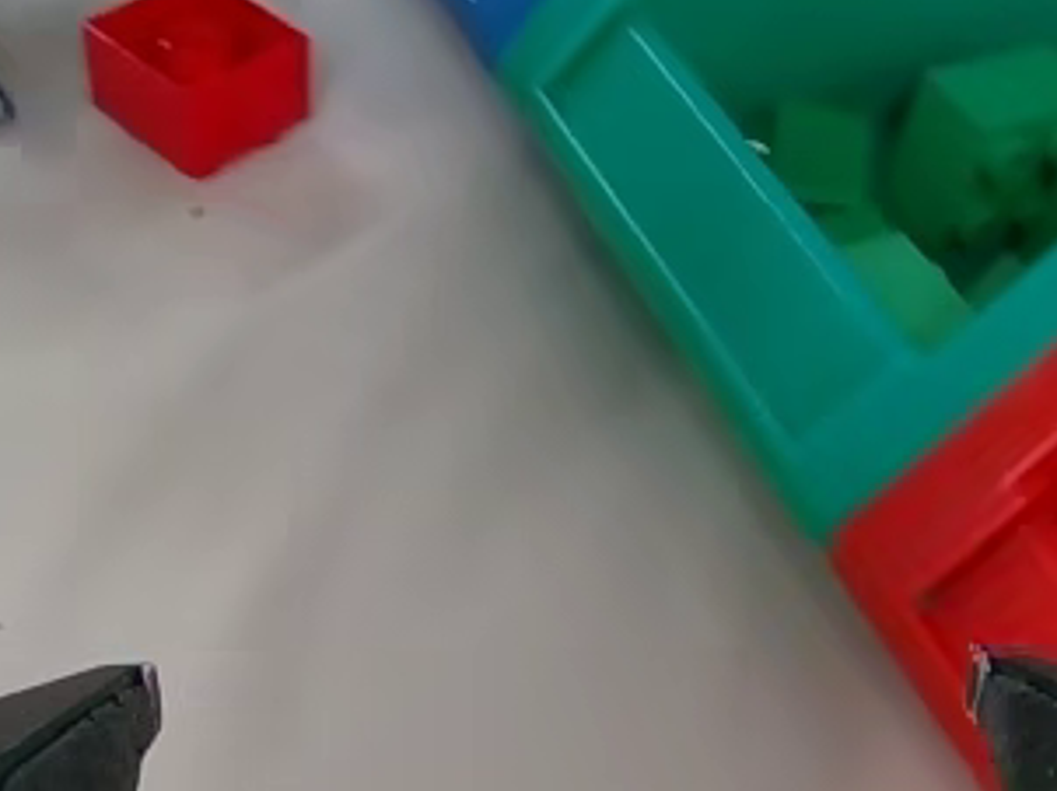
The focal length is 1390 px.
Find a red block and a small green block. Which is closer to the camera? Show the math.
Red block: at (201, 71), depth ~ 28.1 cm
Small green block: at (901, 278), depth ~ 22.7 cm
Compare the depths: 22.7 < 28.1
Closer: small green block
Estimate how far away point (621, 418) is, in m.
0.248
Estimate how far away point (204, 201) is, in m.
0.279
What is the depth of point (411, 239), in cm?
27.5
